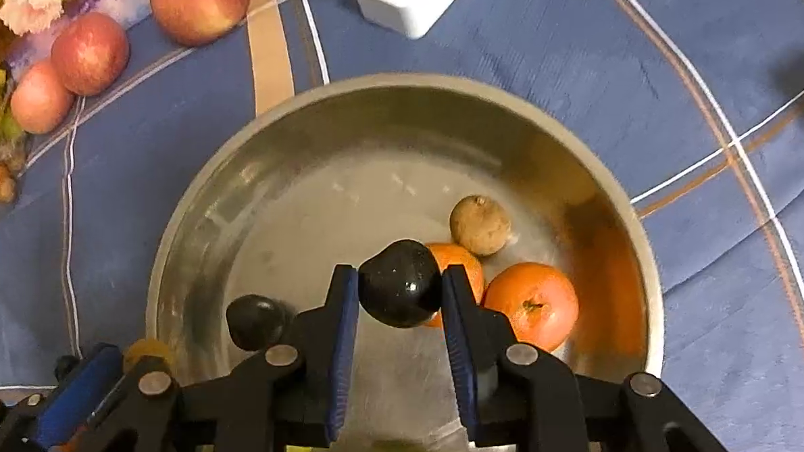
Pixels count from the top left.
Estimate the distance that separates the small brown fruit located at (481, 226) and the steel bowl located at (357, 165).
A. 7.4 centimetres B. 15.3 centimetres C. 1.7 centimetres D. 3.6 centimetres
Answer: A.
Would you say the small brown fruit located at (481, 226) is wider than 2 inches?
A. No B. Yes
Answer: A.
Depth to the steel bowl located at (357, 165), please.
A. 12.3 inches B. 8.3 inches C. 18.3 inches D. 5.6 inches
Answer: B.
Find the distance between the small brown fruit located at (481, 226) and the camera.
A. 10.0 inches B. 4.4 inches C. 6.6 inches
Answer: C.
